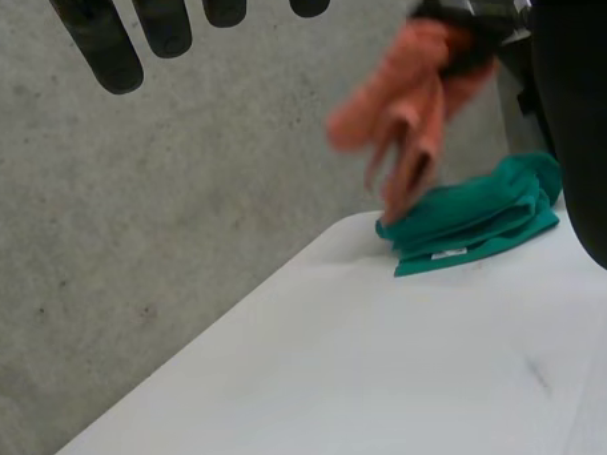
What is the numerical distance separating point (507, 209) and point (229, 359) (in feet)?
1.26

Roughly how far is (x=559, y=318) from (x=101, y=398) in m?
0.55

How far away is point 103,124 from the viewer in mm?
711

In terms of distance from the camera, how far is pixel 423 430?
40.4 centimetres

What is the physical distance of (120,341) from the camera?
703 millimetres

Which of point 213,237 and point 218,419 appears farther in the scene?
point 213,237

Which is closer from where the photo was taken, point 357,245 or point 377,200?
point 357,245

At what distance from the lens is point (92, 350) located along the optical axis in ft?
2.22

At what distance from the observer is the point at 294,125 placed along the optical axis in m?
0.97

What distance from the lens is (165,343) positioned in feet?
2.46

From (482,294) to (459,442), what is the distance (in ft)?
0.66

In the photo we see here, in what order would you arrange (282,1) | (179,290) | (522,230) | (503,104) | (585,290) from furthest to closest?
(503,104) > (282,1) > (179,290) > (522,230) > (585,290)

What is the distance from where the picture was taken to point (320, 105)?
1027 mm

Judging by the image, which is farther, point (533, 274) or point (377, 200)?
point (377, 200)

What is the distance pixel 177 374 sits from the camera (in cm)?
68.6

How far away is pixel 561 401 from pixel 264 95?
2.322 feet

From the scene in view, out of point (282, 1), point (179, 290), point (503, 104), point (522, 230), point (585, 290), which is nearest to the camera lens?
point (585, 290)

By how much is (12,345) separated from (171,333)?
8.01 inches

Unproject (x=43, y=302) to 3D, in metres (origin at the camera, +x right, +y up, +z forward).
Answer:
(-0.311, -0.090, 0.640)

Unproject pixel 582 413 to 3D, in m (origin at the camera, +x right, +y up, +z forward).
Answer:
(0.191, -0.127, 0.355)

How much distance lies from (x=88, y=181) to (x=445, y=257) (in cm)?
46.9

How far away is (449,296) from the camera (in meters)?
0.57

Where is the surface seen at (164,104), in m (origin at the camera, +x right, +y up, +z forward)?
(-0.208, 0.185, 0.780)
